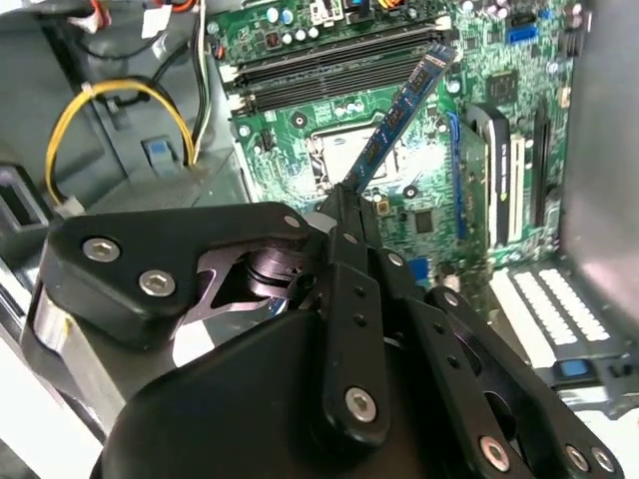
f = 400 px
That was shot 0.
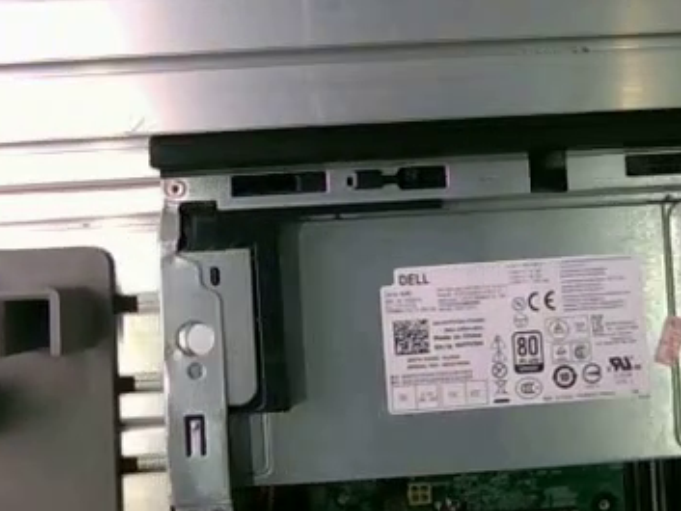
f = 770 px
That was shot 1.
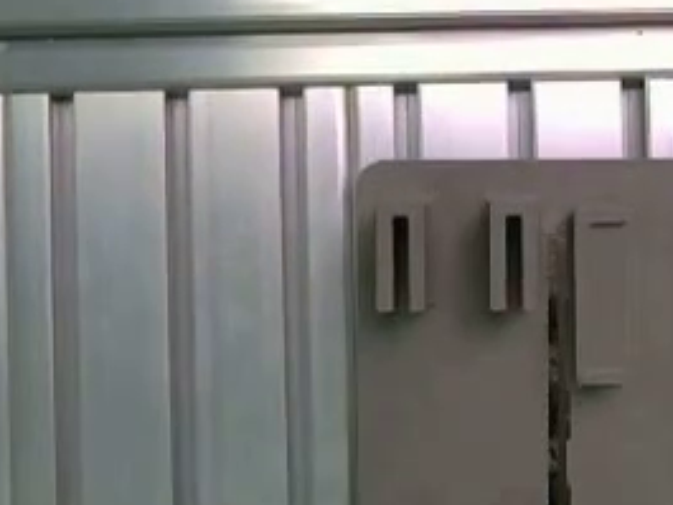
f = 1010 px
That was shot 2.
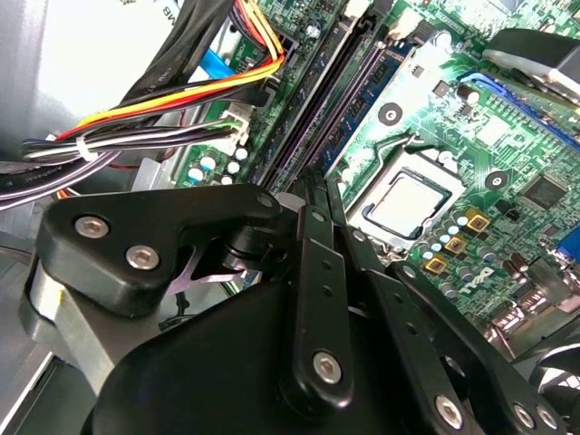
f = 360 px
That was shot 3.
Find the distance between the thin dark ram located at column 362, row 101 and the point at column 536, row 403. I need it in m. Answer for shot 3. approximately 0.136 meters
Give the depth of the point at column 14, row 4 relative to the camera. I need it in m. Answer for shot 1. approximately 0.387 meters
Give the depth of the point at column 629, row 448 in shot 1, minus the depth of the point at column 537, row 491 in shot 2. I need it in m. -0.117 meters
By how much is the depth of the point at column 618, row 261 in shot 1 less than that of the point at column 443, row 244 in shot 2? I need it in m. 0.120 meters
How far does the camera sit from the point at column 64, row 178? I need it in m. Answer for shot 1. approximately 0.384 meters
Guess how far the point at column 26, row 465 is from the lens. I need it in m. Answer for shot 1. approximately 0.375 meters
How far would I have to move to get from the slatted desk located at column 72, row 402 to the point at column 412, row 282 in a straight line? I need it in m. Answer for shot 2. approximately 0.129 meters
